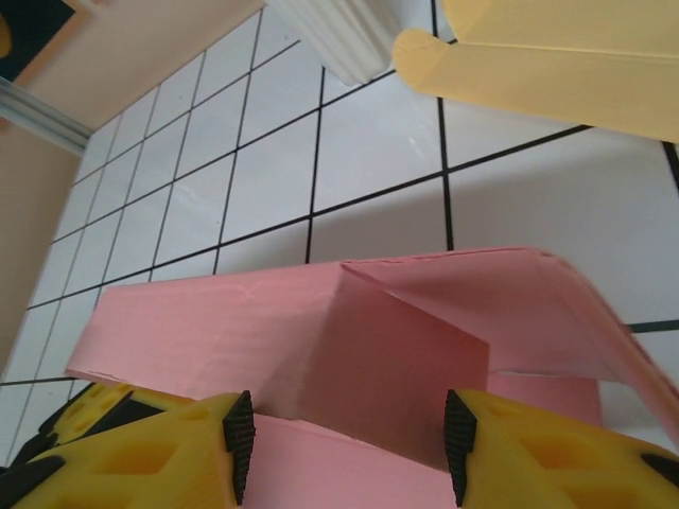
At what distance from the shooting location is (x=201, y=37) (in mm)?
543

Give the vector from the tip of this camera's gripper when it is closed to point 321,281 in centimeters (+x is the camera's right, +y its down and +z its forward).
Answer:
(-0.6, -2.9, 0.8)

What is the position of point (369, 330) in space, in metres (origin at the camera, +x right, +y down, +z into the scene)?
(0.007, 0.017, 0.099)

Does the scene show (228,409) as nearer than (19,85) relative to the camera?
Yes

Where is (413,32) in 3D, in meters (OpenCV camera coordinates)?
(0.046, -0.141, 0.259)

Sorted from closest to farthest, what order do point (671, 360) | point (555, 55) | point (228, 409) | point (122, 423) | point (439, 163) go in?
point (228, 409) → point (671, 360) → point (122, 423) → point (555, 55) → point (439, 163)

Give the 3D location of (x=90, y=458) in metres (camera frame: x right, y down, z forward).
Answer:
(-0.038, 0.030, 0.063)

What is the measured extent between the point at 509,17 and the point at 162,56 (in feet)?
1.659

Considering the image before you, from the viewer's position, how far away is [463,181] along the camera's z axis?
0.762ft

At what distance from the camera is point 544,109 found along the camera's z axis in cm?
19.7

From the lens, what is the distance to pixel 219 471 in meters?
0.071

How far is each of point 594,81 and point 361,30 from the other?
0.497ft

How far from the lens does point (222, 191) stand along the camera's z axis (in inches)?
14.94

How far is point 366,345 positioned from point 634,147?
16.8 centimetres

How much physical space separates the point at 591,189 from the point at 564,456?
15.7cm

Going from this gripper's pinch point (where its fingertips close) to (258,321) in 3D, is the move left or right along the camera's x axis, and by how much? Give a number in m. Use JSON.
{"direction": "left", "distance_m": 0.023}

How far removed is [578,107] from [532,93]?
2.5cm

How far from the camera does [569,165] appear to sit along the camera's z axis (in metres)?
0.200

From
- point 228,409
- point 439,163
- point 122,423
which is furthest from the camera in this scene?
point 439,163

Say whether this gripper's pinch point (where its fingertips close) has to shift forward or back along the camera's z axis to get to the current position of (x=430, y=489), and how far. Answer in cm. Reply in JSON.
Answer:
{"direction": "forward", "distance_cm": 8.5}

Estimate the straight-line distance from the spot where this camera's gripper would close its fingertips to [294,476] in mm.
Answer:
155

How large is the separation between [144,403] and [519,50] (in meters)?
0.256

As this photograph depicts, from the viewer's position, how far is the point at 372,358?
0.320ft

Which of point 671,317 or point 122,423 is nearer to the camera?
point 671,317

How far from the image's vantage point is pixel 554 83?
200 millimetres

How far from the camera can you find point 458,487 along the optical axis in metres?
0.085

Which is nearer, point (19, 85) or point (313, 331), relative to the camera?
point (313, 331)
